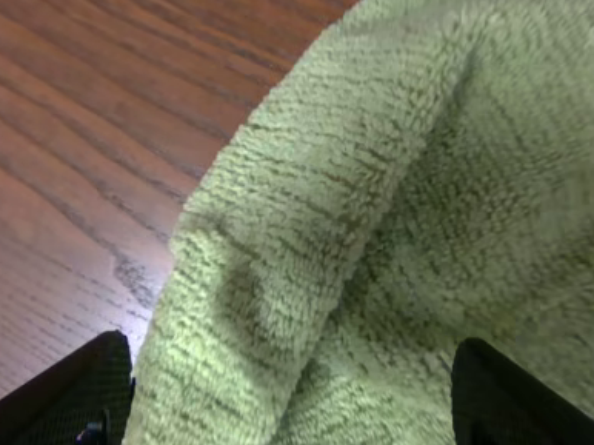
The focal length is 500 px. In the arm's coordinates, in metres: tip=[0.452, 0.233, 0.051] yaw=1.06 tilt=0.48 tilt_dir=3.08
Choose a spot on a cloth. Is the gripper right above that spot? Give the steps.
Cloth: at (497, 177)
Where the gripper would land: (309, 341)
Gap right in the picture ≈ 0.045 m
Gap up in the picture ≈ 0.039 m
Picture right, in the arm's axes = (cos(yaw), sin(yaw)) = (cos(1.06), sin(1.06)) = (0.489, 0.872)
Picture up, in the arm's axes = (-sin(yaw), cos(yaw)) = (-0.872, 0.489)
Move = gap right · picture right + gap up · picture up = 0.045 · (0.489, 0.872) + 0.039 · (-0.872, 0.489) = (-0.012, 0.058) m
Target = tip + move = (0.452, 0.233) + (-0.012, 0.058) = (0.440, 0.291) m
Length of the move = √((-0.012)² + 0.058²) = 0.059 m
Lined up (within 0.02 m)? 0.059 ≥ 0.02, so no
